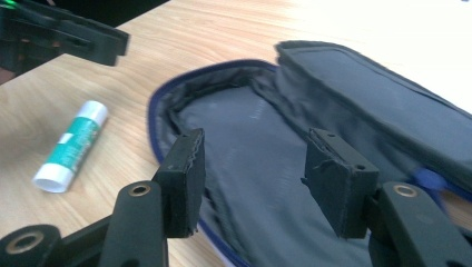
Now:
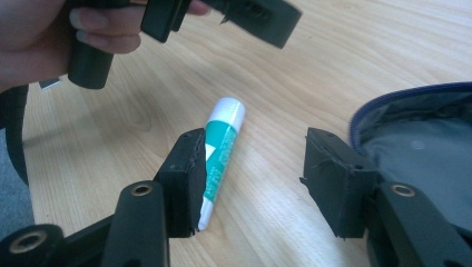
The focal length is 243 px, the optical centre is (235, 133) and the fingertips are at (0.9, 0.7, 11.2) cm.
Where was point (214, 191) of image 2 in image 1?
[71, 162]
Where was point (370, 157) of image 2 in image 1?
[181, 119]
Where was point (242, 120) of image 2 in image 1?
[105, 115]
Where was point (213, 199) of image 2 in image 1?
[71, 167]
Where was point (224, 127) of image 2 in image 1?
[84, 120]
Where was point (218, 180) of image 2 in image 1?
[76, 155]
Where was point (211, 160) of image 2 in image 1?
[68, 142]
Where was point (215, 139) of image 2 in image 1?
[74, 129]
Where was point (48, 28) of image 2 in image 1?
out of view
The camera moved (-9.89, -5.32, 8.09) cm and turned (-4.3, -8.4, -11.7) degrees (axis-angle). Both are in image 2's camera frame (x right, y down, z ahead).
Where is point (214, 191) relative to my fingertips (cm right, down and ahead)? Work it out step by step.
In image 1: (71, 162)
Lens distortion: small
With the camera's turn undone = (71, 162) rotated by (4.3, 8.4, 11.7) degrees = (118, 115)
Disparity in x = 118 − 214 = -96 px
Pixels from centre = 118 − 235 = -117 px
Depth = (focal length × move right − pixels from centre × move ahead) ÷ disparity = (243 × (-9.89) − (-117) × 8.09) ÷ (-96) = (-2403.27 − (-946.53)) ÷ (-96) = -1456.74 ÷ (-96) = 15.2 cm
Right of the camera = (x − centre x) × depth ÷ focal length = (214 − 235) × 15.2 ÷ 243 = -1.3 cm
Down from the camera = (y − centre y) × depth ÷ focal length = (191 − 133) × 15.2 ÷ 243 = 3.6 cm
From the fingertips = (right, down, depth) − fingertips = (-1.3, 3.6, 15.2) − (0.9, 0.7, 11.2) = (-2.2, 2.9, 4.0) cm
If I closed now, would that point be between the fingertips? no
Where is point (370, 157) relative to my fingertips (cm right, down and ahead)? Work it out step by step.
In image 1: (181, 119)
Lens distortion: small
With the camera's turn undone = (181, 119) rotated by (4.3, 8.4, 11.7) degrees = (223, 94)
Disparity in x = 223 − 370 = -147 px
Pixels from centre = 223 − 235 = -12 px
Depth = (focal length × move right − pixels from centre × move ahead) ÷ disparity = (243 × (-9.89) − (-12) × 8.09) ÷ (-147) = (-2403.27 − (-97.08)) ÷ (-147) = -2306.19 ÷ (-147) = 15.7 cm
Right of the camera = (x − centre x) × depth ÷ focal length = (370 − 235) × 15.7 ÷ 243 = 8.7 cm
Down from the camera = (y − centre y) × depth ÷ focal length = (157 − 133) × 15.7 ÷ 243 = 1.6 cm
From the fingertips = (right, down, depth) − fingertips = (8.7, 1.6, 15.7) − (0.9, 0.7, 11.2) = (7.8, 0.9, 4.5) cm
If I closed now, would that point be between the fingertips? no
